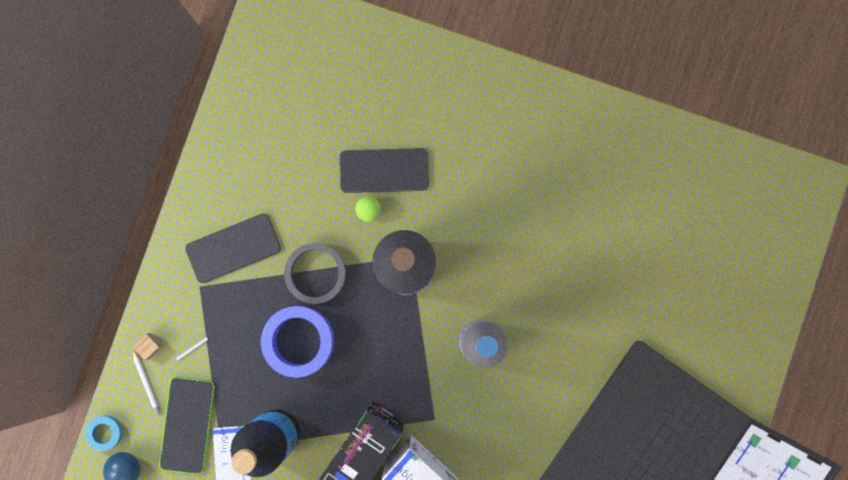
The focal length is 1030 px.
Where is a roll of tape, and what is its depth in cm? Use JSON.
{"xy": [96, 441], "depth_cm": 161.6}
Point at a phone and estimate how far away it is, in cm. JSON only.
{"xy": [233, 248], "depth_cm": 164.2}
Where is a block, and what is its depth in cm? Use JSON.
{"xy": [147, 346], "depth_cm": 161.1}
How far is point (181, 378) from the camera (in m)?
1.63
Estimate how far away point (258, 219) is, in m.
1.65
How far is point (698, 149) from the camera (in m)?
1.66
